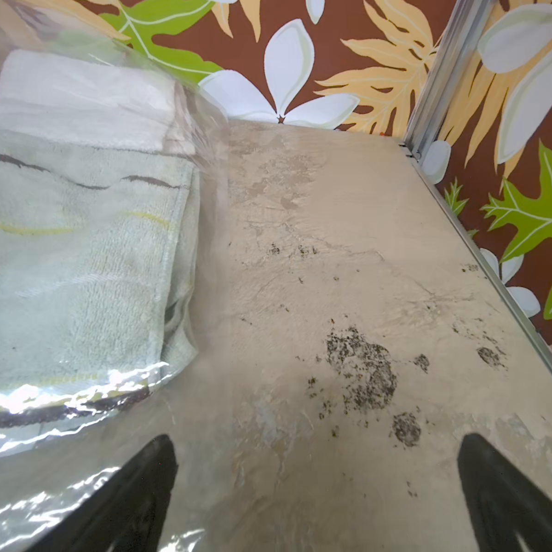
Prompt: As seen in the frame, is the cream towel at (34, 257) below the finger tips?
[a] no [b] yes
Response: a

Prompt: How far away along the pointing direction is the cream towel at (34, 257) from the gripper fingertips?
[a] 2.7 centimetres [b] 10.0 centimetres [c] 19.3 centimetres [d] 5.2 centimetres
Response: b

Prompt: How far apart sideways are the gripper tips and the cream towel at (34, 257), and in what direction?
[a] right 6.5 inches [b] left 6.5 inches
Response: b

